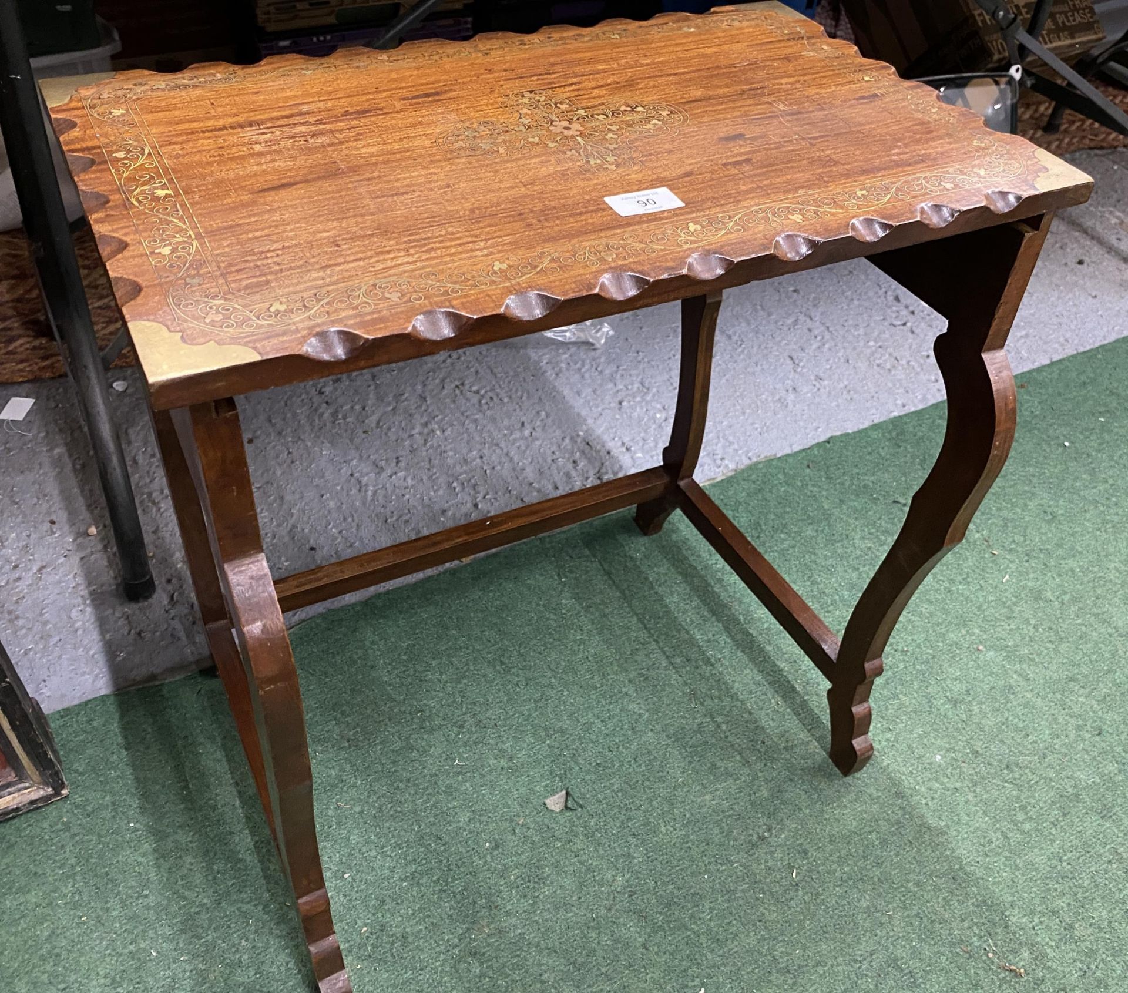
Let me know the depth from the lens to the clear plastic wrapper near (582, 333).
That's 1.628 meters.
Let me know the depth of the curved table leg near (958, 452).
That's 0.995 meters.
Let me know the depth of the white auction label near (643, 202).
That's 0.875 meters.
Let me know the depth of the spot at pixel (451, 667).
That's 1.237 meters.
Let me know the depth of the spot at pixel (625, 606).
That's 1.303 meters.
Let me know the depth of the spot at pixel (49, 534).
That's 1.322 meters.
